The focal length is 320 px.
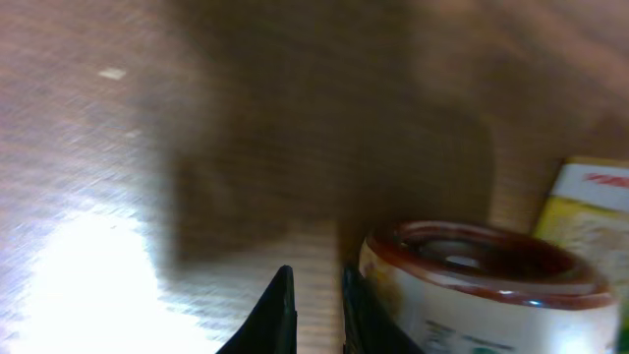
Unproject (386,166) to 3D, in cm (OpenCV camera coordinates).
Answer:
(2.9, -0.4, 12.3)

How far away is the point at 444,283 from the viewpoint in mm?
77

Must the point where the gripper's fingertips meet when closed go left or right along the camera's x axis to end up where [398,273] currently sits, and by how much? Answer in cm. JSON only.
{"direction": "right", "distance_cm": 2.3}

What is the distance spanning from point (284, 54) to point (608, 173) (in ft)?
0.464

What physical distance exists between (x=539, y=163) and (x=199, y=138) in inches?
5.84

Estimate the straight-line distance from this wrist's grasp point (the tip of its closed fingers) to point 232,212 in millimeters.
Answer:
37

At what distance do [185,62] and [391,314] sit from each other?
0.310 ft

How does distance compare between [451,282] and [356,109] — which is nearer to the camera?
[451,282]

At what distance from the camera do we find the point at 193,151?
10.2 cm

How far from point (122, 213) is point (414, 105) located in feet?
0.356

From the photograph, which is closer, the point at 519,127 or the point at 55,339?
the point at 55,339

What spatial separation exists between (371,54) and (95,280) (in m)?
0.118

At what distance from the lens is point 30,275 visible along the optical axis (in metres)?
0.093

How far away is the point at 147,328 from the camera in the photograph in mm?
105

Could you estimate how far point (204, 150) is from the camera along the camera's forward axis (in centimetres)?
10.3

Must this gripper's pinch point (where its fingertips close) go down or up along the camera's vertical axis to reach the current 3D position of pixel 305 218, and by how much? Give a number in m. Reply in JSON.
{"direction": "up", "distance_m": 0.019}

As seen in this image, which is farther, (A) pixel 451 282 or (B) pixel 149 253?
(B) pixel 149 253

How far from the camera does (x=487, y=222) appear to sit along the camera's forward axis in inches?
5.57

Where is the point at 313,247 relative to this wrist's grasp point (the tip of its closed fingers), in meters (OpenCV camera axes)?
(0.001, -0.008, 0.023)

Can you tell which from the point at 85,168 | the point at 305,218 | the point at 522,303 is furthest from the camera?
the point at 305,218

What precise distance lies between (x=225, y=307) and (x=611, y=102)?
0.200 meters

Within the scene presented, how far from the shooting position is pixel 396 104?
0.397 ft

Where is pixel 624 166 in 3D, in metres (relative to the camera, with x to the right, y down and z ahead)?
(0.127, -0.004, 0.129)

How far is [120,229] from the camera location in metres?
0.098

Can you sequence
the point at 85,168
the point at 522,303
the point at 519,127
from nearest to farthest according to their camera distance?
1. the point at 522,303
2. the point at 85,168
3. the point at 519,127

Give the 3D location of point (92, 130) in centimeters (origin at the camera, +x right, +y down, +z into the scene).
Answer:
(-6.4, -1.3, 9.3)

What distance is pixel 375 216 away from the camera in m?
0.124
